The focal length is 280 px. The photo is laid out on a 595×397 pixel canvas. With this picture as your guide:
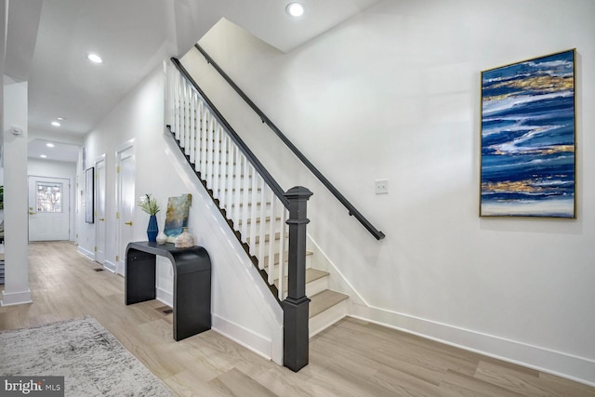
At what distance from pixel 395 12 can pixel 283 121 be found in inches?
59.8

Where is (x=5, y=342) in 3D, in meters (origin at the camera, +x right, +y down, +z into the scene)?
(-2.27, 1.12, 2.15)

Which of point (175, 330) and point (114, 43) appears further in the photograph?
point (114, 43)

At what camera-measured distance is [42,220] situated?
29.5 feet

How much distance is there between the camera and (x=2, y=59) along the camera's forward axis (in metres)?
2.89

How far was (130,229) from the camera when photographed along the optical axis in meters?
4.16

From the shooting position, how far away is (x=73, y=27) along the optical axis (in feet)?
8.95

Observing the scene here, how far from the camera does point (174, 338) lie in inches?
86.7

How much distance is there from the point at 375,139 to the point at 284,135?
1.12 meters

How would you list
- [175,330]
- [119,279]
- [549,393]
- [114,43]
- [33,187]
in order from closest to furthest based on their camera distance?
[549,393], [175,330], [114,43], [119,279], [33,187]

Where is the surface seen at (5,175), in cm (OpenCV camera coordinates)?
(-331, -26, 314)

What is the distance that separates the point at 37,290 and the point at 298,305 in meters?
3.87

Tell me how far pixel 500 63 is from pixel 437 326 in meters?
1.97

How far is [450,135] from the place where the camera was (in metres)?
2.12

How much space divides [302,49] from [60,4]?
87.7 inches

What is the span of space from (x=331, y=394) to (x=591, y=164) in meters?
2.02

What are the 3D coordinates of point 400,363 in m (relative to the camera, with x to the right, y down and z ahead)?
(0.68, 1.10, 1.84)

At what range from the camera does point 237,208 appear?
2.31 metres

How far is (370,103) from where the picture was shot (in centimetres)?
256

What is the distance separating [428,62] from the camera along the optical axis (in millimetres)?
2236

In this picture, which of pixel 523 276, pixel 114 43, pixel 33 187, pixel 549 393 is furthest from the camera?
pixel 33 187

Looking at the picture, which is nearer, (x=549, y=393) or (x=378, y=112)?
(x=549, y=393)

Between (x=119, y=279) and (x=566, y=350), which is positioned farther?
(x=119, y=279)
